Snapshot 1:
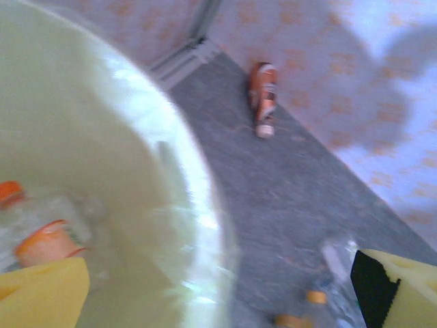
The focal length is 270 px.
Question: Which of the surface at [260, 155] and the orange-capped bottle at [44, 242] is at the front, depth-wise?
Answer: orange-capped bottle at [44, 242]

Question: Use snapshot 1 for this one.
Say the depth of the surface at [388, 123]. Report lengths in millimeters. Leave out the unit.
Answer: 558

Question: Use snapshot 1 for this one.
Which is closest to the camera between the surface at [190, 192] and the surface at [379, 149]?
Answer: surface at [190, 192]

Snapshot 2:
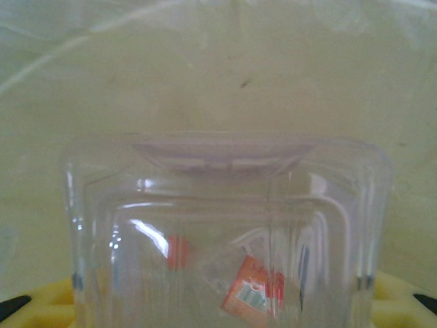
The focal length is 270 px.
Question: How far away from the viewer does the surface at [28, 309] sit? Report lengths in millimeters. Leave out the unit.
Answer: 62

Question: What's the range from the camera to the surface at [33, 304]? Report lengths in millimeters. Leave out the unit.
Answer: 64

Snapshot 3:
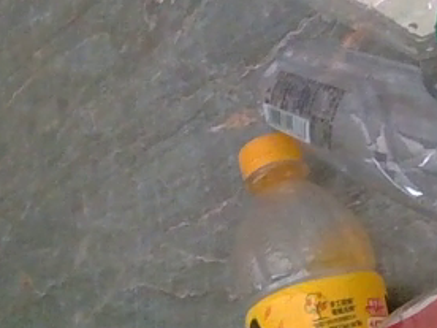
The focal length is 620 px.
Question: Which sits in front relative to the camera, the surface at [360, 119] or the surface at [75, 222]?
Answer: surface at [360, 119]

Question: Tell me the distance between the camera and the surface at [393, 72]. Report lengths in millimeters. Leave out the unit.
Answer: 245

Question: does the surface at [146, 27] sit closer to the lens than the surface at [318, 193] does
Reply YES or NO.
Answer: NO

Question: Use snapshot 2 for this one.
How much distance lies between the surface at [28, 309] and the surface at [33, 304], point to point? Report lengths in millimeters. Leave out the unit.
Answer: 2

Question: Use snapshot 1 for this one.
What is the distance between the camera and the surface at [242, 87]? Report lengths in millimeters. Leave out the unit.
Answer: 625

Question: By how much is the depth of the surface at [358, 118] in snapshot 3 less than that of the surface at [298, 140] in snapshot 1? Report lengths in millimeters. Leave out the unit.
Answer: 393

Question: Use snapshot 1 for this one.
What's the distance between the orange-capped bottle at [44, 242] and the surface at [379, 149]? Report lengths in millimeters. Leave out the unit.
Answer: 654

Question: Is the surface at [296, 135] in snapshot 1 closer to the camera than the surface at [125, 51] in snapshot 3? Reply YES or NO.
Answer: NO

